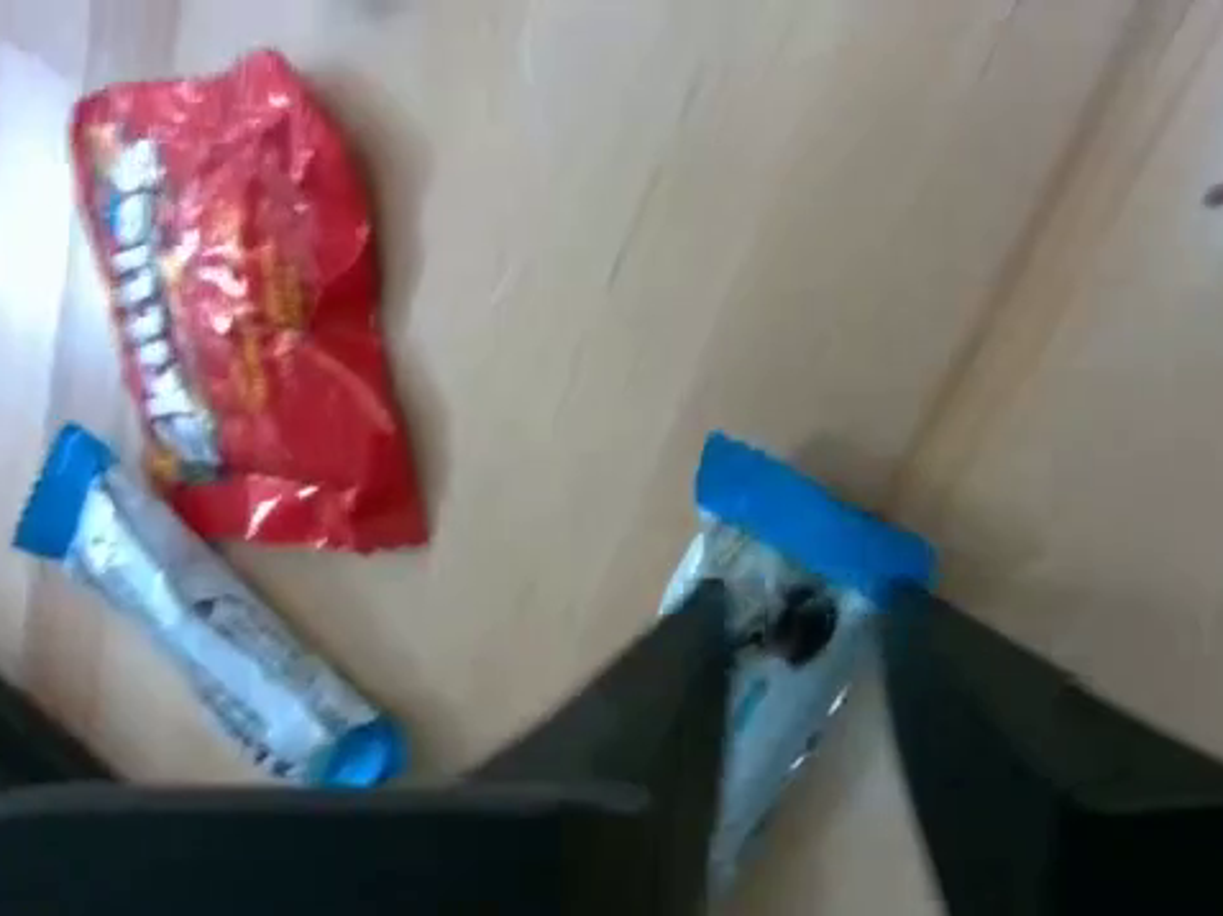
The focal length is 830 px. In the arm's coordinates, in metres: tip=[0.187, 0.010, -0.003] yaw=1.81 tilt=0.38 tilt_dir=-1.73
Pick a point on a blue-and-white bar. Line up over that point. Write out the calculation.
Blue-and-white bar: pixel (786, 638)
Going straight down, the gripper lands at: (807, 612)
Error right in the image ≈ -0.002 m
Error up in the image ≈ -0.004 m
Image right, in the arm's axes = (cos(yaw), sin(yaw)) = (cos(1.81), sin(1.81)) = (-0.237, 0.972)
Image up, in the arm's axes = (-sin(yaw), cos(yaw)) = (-0.972, -0.237)
Move = error right × image right + error up × image up = -0.002 × (-0.237, 0.972) + (-0.004) × (-0.972, -0.237) = (0.004, -0.001) m
Target = tip + move = (0.187, 0.010) + (0.004, -0.001) = (0.191, 0.009) m
Distance to move = √(0.004² + (-0.001)²) = 0.004 m
Lined up to begin with (within 0.02 m)? 0.004 < 0.02, so yes
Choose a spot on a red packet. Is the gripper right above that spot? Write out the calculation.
Red packet: pixel (241, 305)
Going straight down, the gripper lands at: (807, 612)
Error right in the image ≈ -0.094 m
Error up in the image ≈ 0.040 m
Image right, in the arm's axes = (cos(yaw), sin(yaw)) = (cos(1.81), sin(1.81)) = (-0.237, 0.972)
Image up, in the arm's axes = (-sin(yaw), cos(yaw)) = (-0.972, -0.237)
Move = error right × image right + error up × image up = -0.094 × (-0.237, 0.972) + 0.040 × (-0.972, -0.237) = (-0.017, -0.101) m
Target = tip + move = (0.187, 0.010) + (-0.017, -0.101) = (0.170, -0.091) m
Distance to move = √((-0.017)² + (-0.101)²) = 0.102 m
Lined up (within 0.02 m)? 0.102 ≥ 0.02, so no
